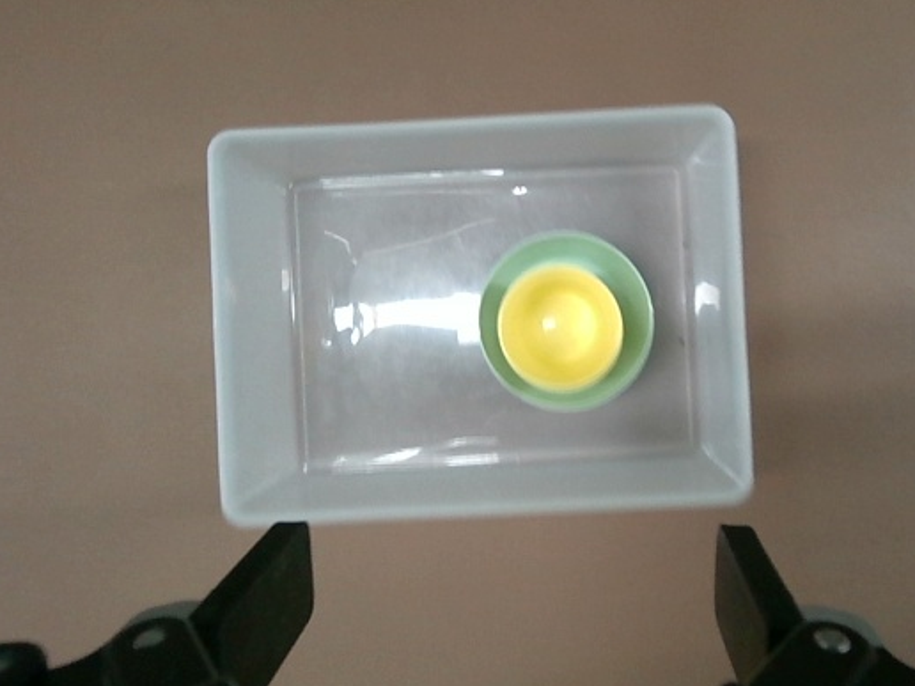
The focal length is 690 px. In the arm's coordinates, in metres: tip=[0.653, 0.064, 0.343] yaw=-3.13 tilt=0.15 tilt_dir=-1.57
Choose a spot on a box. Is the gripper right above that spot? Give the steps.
Box: pixel (250, 335)
Where the gripper would land: (544, 419)
Error right in the picture ~ -0.187 m
Error up in the picture ~ 0.064 m
Picture right, in the arm's axes = (cos(yaw), sin(yaw)) = (cos(-3.13), sin(-3.13)) = (-1.000, -0.012)
Picture up, in the arm's axes = (-sin(yaw), cos(yaw)) = (0.012, -1.000)
Move = error right * picture right + error up * picture up = -0.187 * (-1.000, -0.012) + 0.064 * (0.012, -1.000) = (0.188, -0.062) m
New position = tip + move = (0.653, 0.064) + (0.188, -0.062) = (0.841, 0.002) m
Distance to move = sqrt(0.188**2 + (-0.062)**2) = 0.198 m
Lined up (within 0.02 m)? 0.198 >= 0.02, so no
